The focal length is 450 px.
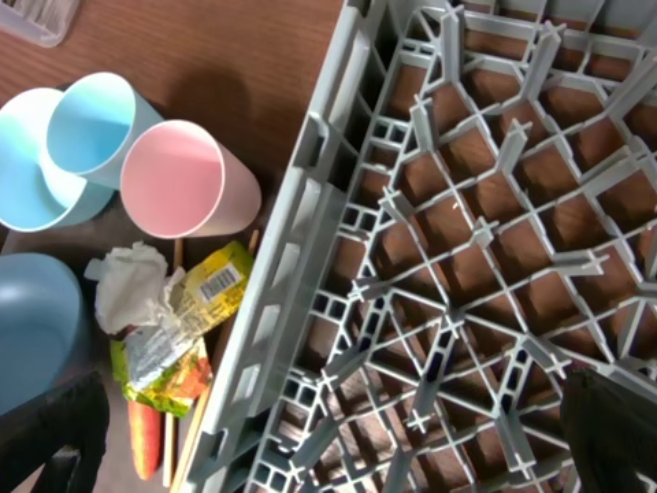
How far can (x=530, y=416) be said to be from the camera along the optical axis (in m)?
0.29

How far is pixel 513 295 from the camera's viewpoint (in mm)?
292

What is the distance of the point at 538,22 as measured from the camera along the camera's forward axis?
0.959 feet

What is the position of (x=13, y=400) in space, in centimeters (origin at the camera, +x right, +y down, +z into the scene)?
(-25.7, 12.5, 36.4)

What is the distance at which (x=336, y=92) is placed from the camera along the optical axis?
25.8cm

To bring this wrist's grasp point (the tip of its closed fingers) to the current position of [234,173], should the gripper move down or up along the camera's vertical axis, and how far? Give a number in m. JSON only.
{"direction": "up", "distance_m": 0.082}

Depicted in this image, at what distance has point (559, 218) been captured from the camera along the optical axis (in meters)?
0.29

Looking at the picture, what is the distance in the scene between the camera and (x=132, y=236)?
388mm

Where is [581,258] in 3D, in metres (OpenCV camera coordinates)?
(0.144, 0.007, 0.248)

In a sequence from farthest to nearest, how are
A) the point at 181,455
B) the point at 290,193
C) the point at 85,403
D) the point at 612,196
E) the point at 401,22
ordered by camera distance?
the point at 181,455, the point at 401,22, the point at 612,196, the point at 290,193, the point at 85,403

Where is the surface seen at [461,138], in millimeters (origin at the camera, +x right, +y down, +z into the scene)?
(95, -77, 315)

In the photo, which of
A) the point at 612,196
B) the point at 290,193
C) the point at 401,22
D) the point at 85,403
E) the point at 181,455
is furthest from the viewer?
the point at 181,455

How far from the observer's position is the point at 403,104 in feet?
1.08

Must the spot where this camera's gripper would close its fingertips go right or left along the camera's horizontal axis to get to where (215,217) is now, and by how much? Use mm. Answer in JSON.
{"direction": "left", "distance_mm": 73}

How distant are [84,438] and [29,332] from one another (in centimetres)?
38.2

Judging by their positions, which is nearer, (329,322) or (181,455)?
(329,322)

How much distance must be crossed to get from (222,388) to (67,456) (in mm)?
178

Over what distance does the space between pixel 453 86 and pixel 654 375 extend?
228 mm

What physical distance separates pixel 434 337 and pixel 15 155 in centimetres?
39.2

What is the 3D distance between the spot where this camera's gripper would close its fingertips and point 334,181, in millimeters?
221

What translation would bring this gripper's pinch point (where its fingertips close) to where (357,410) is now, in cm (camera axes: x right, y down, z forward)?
(2.0, 8.6, 23.2)

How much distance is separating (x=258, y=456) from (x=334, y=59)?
281 mm

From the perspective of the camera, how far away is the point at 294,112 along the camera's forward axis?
0.35m

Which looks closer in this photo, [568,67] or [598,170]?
[598,170]

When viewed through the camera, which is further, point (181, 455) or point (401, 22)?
point (181, 455)

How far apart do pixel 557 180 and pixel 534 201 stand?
21 millimetres

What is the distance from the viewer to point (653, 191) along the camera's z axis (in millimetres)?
277
